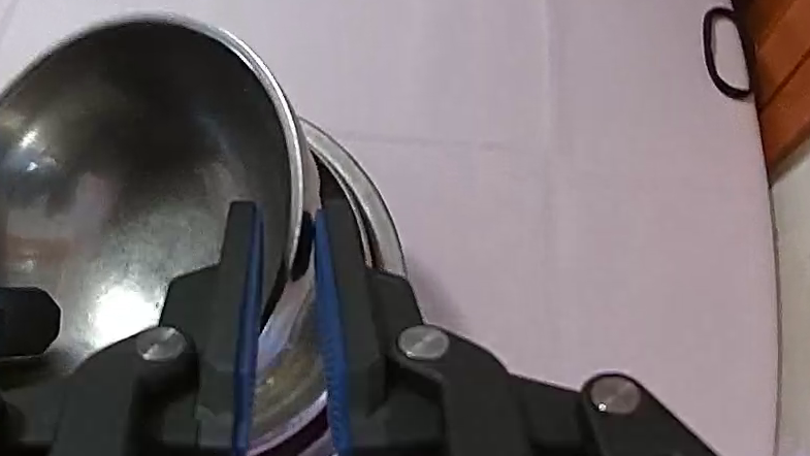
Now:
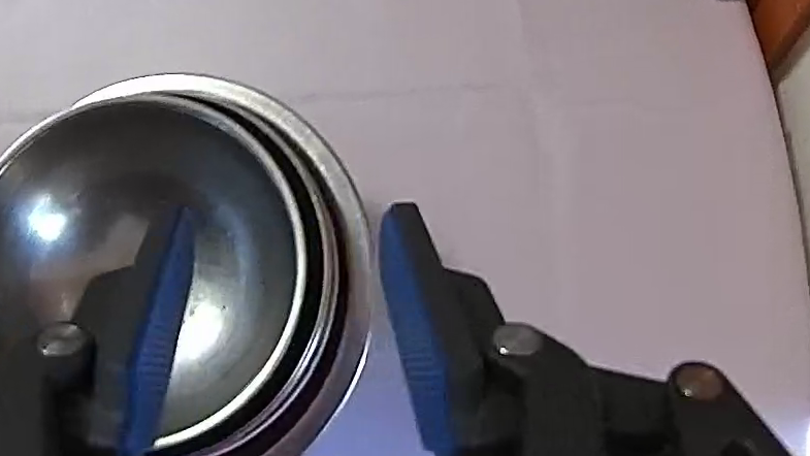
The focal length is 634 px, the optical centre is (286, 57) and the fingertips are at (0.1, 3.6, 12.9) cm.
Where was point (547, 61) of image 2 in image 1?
[570, 133]
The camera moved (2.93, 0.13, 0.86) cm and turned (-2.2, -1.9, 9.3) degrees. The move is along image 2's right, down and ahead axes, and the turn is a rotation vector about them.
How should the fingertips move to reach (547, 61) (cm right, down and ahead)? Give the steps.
Same point in image 1: (570, 133)
Lens distortion: too large to triangulate
Estimated depth ~ 24.5 cm
Right of the camera ~ 10.7 cm
Down from the camera ~ 0.2 cm
From the fingertips = (right, down, depth) - fingertips = (10.7, 0.2, 24.5) - (0.1, 3.6, 12.9) = (10.6, -3.4, 11.6) cm
If I closed now, would that point be between the fingertips? no
